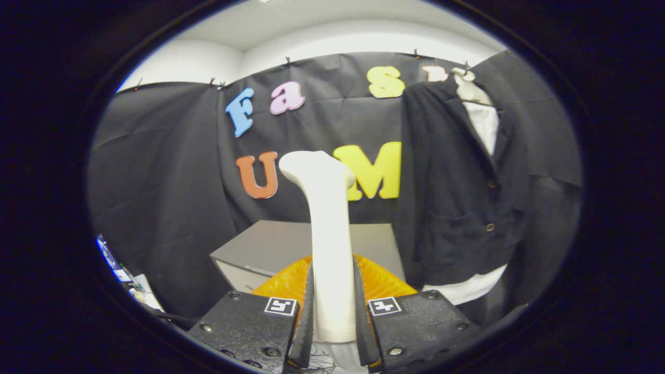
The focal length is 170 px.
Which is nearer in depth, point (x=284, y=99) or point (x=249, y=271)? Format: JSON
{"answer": "point (x=249, y=271)"}

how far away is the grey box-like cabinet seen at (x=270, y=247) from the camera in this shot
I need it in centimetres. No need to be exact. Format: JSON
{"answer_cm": 43}

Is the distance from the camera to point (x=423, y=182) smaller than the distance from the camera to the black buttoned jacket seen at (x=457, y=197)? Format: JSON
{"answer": false}

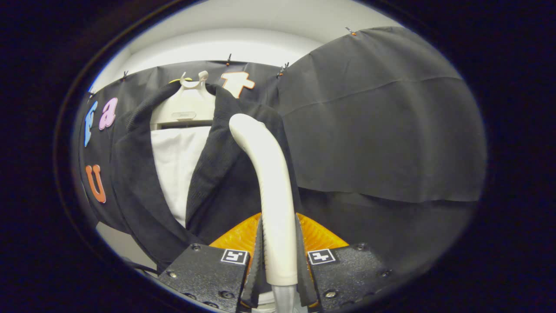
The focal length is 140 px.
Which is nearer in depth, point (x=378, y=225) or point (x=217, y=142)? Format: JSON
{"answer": "point (x=217, y=142)"}

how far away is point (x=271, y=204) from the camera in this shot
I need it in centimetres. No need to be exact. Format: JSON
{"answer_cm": 11}

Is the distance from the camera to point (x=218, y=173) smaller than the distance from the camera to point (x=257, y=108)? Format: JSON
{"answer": true}

